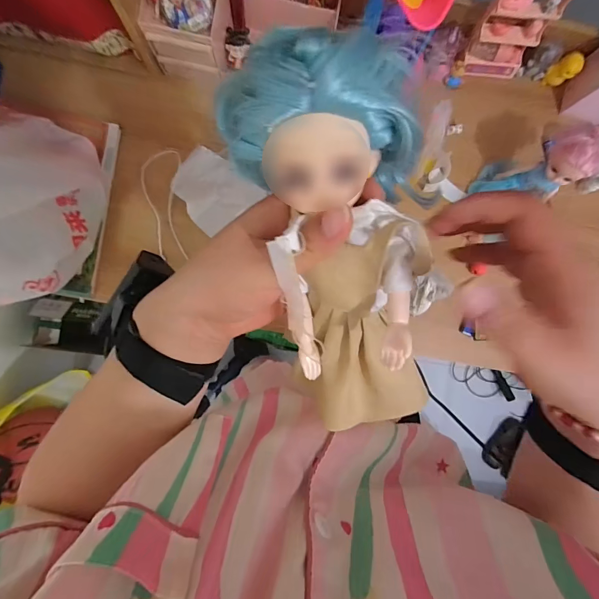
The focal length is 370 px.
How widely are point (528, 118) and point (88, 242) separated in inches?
33.01

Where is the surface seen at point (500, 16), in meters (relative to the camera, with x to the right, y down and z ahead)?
(0.324, -0.457, 0.594)

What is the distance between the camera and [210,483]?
235 mm

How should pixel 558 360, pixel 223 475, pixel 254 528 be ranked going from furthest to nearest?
pixel 223 475
pixel 254 528
pixel 558 360

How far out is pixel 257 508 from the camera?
0.22 meters

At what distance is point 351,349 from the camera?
0.751 ft

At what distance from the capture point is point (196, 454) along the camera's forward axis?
24.4cm

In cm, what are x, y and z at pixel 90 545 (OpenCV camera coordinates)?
(-9.9, 11.7, 17.5)

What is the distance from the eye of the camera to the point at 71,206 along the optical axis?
1.779ft

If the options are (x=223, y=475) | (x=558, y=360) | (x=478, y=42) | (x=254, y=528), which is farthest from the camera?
(x=478, y=42)

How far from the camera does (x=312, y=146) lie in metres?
0.17

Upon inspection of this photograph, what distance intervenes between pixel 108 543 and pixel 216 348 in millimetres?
119

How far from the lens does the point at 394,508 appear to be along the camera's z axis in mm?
247

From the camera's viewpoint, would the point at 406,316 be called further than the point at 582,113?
No

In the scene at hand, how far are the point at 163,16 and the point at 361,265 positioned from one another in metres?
0.57

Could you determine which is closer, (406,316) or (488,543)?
(406,316)

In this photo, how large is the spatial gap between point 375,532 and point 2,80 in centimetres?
85.0

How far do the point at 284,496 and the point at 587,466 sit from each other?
7.32 inches

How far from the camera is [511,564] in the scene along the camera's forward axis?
0.21 meters

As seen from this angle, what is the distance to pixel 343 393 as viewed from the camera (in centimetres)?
24.1

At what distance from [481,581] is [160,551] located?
17.6 centimetres

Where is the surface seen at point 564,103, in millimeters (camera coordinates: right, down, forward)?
(506, -374, 704)

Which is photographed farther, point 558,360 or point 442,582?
point 442,582
